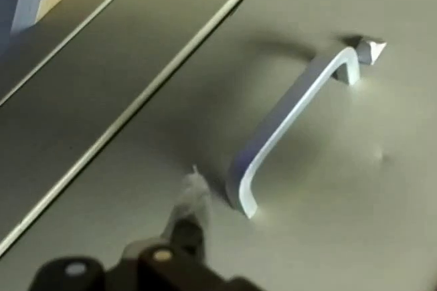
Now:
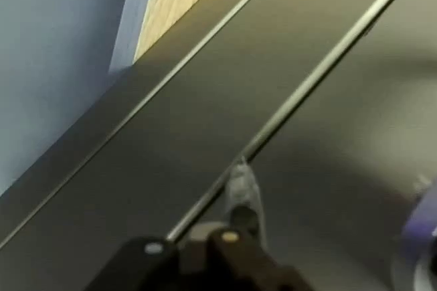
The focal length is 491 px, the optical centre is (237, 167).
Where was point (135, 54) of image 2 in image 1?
[37, 15]
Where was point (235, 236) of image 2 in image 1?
on the gripper
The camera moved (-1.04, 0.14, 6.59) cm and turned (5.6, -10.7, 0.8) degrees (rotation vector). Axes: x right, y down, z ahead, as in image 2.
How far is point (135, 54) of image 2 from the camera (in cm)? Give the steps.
In image 1: (37, 15)
Lens distortion: small
With the camera's turn undone = (37, 15) rotated by (-5.6, 10.7, -0.8) degrees = (139, 75)
Disparity in y = 75 - 54 = 21 px
Pixels from centre = 75 - 167 = -92 px
Depth = (focal length × move down - pixels from centre × move ahead) / disparity = (491 × 0.14 - (-92) × 6.59) / 21 = (68.74 - (-606.28)) / 21 = 675.02 / 21 = 32.1 cm
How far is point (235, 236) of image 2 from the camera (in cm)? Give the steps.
In image 1: it moves with the camera, so can't triangulate
Estimated depth ≈ 12.3 cm
